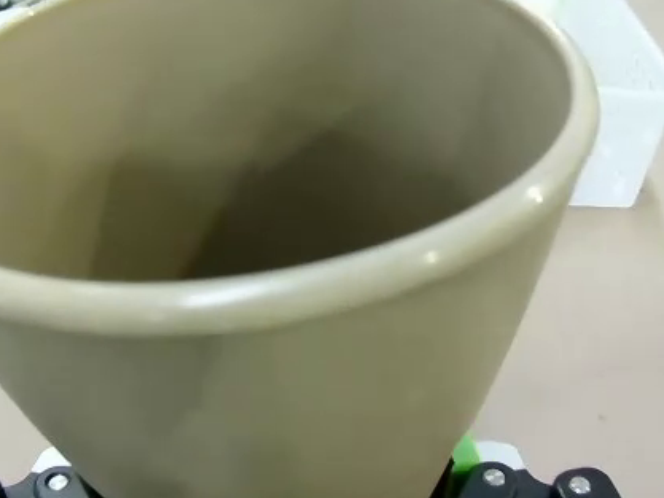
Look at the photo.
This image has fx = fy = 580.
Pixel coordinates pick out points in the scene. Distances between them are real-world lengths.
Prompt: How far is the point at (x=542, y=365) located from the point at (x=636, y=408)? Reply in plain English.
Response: Best guess: 43 millimetres.

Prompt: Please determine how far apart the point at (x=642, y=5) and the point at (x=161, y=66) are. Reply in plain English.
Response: About 556 millimetres apart.

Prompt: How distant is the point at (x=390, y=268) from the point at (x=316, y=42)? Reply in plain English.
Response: Just about 76 millimetres.

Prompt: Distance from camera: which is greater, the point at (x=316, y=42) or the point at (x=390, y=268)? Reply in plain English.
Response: The point at (x=316, y=42) is deeper.

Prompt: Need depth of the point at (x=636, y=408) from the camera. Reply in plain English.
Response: I'd estimate 196 millimetres.

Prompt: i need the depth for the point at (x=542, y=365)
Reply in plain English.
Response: I'd say 217 millimetres.

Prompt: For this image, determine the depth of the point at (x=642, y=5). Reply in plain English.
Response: The point at (x=642, y=5) sits about 487 millimetres away.

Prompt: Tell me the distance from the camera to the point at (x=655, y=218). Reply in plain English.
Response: Roughly 270 millimetres from the viewpoint.

